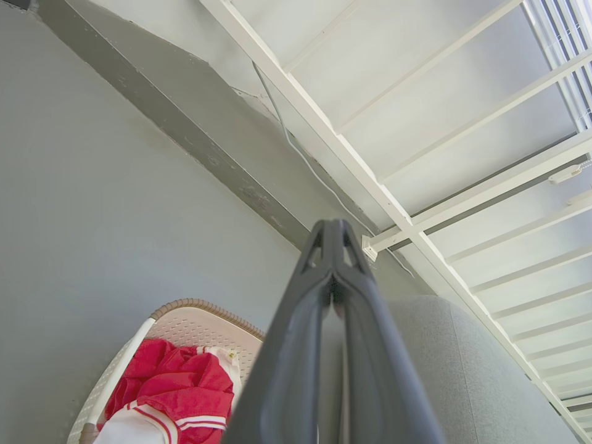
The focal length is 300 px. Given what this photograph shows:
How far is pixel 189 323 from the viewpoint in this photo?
0.436m

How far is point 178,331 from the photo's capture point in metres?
0.452

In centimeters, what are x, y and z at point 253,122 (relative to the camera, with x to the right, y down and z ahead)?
(-11.5, -26.9, 81.6)

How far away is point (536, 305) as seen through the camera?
97.8 cm

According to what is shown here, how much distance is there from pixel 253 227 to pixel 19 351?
462 millimetres

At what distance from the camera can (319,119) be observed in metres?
0.712

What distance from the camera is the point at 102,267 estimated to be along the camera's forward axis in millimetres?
467

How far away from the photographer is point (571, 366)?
1.144 m

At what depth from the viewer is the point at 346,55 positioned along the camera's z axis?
819 mm

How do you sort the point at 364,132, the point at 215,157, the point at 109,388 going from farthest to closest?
the point at 364,132
the point at 215,157
the point at 109,388

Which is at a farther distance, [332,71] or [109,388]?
[332,71]

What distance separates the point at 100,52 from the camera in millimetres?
582

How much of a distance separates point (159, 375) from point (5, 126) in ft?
1.392

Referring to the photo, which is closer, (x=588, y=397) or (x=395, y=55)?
(x=395, y=55)

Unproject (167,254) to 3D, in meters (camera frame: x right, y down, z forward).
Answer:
(-0.226, 0.058, 0.554)

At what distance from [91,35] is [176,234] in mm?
407

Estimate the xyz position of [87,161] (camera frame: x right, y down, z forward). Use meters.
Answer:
(-0.348, -0.101, 0.521)

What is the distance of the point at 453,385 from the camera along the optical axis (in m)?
0.493

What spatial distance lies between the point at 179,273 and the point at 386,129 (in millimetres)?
728

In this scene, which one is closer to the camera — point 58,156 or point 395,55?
point 58,156

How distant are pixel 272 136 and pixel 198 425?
0.685 m

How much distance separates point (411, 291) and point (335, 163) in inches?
21.44

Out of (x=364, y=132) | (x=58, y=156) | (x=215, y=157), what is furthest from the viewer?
(x=364, y=132)
